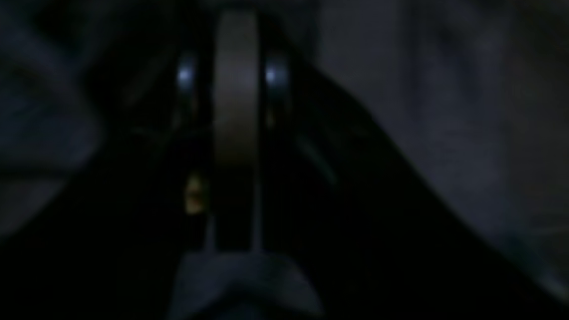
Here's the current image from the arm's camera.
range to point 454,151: 0.168 m
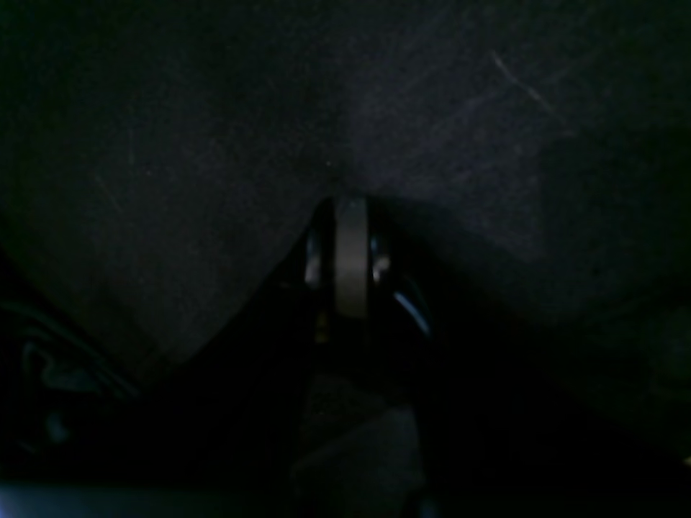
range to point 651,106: 0.089 m
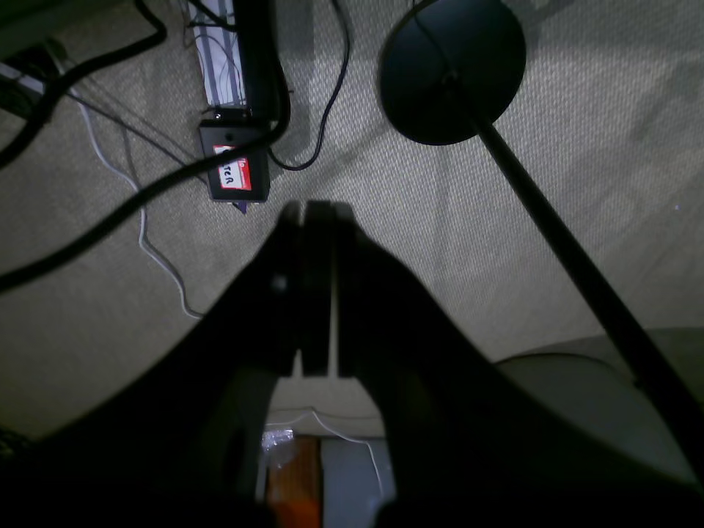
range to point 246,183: 0.620 m
